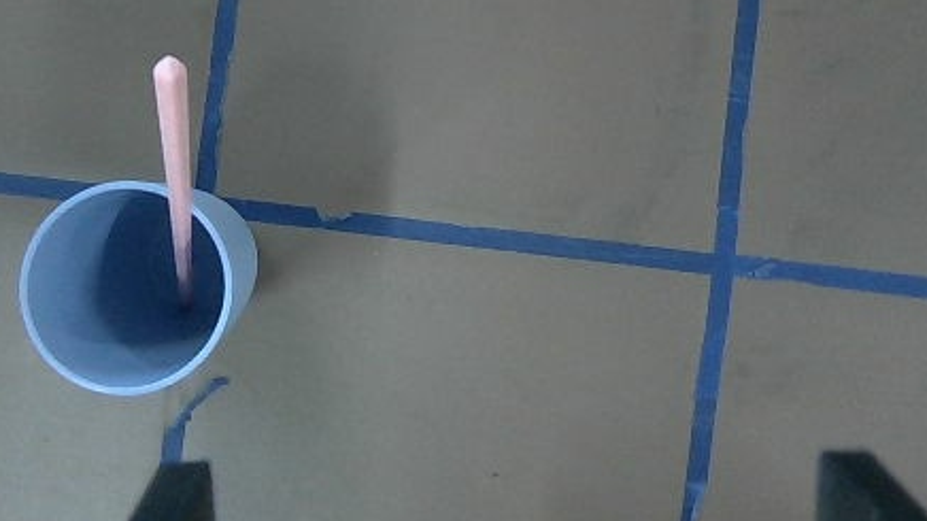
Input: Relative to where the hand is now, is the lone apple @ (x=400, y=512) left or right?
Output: I can't tell, because I don't see any lone apple.
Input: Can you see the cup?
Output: yes
